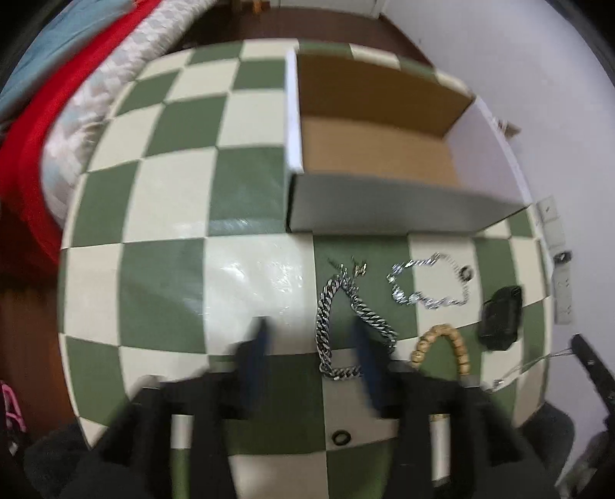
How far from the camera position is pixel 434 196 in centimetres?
11.1

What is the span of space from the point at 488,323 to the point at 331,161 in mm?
187

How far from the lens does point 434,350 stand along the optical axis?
0.499ft

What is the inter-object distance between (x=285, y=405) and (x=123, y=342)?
0.407 feet

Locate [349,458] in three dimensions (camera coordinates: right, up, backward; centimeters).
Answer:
(3.0, -14.6, -12.6)

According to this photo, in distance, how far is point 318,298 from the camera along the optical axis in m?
0.150

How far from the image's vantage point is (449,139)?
0.192m

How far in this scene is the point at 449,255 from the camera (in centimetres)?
17.1

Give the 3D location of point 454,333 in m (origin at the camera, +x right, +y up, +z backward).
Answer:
(0.112, -0.056, -0.151)

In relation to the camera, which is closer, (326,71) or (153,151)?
(326,71)

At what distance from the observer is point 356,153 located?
0.178 meters

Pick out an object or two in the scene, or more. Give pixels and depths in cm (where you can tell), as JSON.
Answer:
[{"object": "heavy silver curb chain", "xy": [346, 326]}, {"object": "open cardboard box", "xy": [384, 150], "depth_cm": 18.4}, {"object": "thin silver bracelet", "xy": [427, 284]}, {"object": "wooden bead bracelet", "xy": [442, 349]}, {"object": "black watch band", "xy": [500, 319]}, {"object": "small black ring", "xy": [341, 437]}]

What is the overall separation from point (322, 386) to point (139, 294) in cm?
14.0

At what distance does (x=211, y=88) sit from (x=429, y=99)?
8.40 inches

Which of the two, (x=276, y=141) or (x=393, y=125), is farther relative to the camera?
(x=393, y=125)

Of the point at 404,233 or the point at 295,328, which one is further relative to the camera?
the point at 404,233

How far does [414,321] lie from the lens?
0.509ft

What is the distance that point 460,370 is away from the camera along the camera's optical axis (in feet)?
0.482
